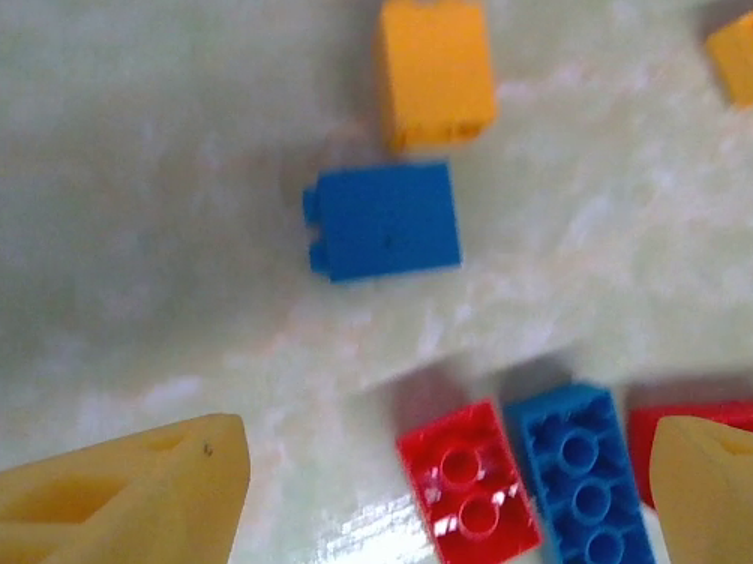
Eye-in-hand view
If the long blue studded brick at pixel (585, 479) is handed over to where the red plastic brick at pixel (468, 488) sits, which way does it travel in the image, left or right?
left
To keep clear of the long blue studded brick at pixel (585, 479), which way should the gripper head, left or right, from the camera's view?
left
